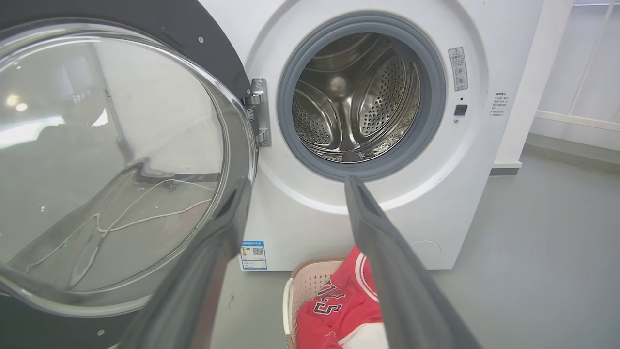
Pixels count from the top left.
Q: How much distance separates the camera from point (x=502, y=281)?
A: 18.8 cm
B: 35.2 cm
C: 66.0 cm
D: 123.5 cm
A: C: 66.0 cm
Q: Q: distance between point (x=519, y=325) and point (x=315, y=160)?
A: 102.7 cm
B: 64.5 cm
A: B: 64.5 cm
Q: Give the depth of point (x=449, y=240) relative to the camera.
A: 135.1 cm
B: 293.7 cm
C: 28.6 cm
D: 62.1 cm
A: D: 62.1 cm
